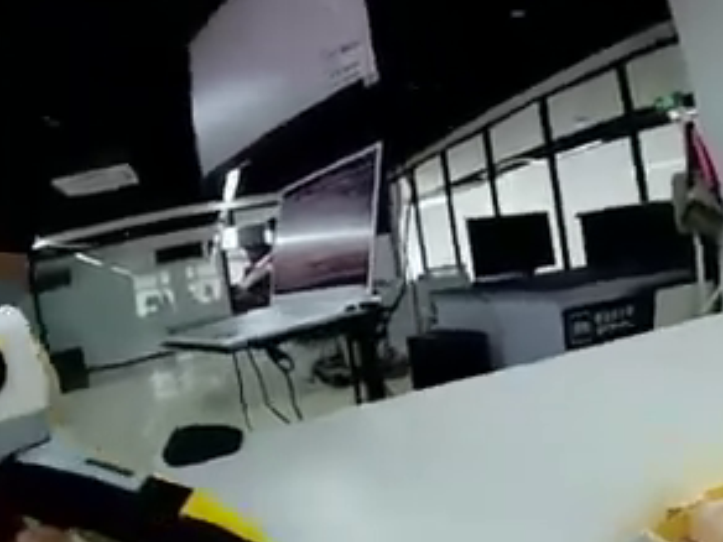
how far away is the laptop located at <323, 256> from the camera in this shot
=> Around 0.867 m
